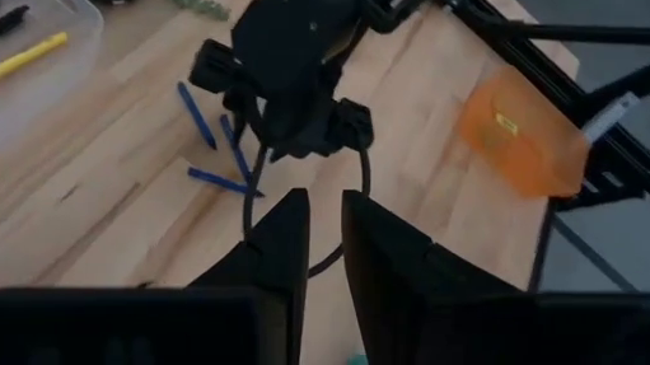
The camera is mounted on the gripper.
Robot self-check: advance 0.7 meters in gripper direction; still short of the slim blue pen located at x=242, y=160?
Answer:
No
Estimate the left/right move needed to align the gripper with the slim blue pen located at x=242, y=160. I need it in m. Just the number. Use signs: + is right.
Answer:
-0.067
